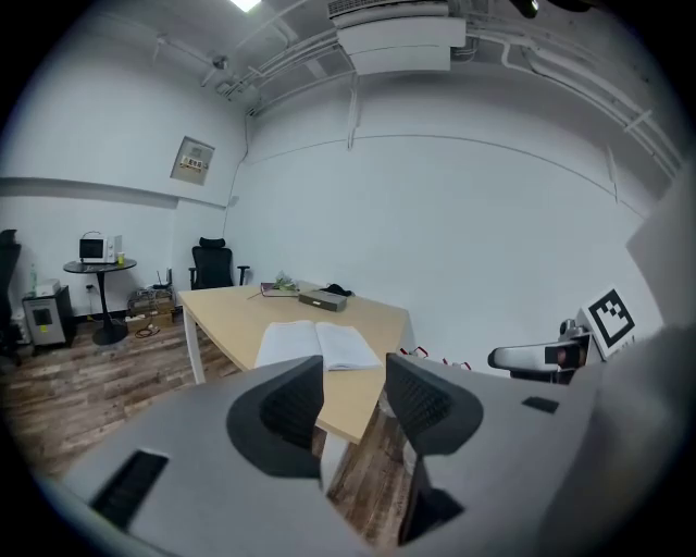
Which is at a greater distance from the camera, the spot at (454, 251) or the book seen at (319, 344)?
The spot at (454, 251).
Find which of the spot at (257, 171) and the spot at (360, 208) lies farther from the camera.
The spot at (257, 171).
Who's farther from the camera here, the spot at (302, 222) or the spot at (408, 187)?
The spot at (302, 222).
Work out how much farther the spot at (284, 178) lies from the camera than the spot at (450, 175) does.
592 mm.
